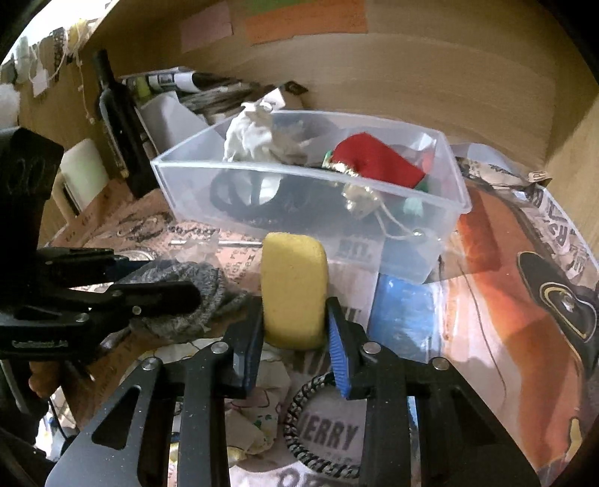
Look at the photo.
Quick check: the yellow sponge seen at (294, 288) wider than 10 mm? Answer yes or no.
Yes

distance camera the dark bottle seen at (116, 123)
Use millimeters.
240 mm

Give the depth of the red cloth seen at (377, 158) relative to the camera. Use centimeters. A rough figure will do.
19 cm

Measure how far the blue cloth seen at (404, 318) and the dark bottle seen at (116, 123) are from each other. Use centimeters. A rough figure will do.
43 cm

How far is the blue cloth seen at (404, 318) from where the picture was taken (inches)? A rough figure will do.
5 in

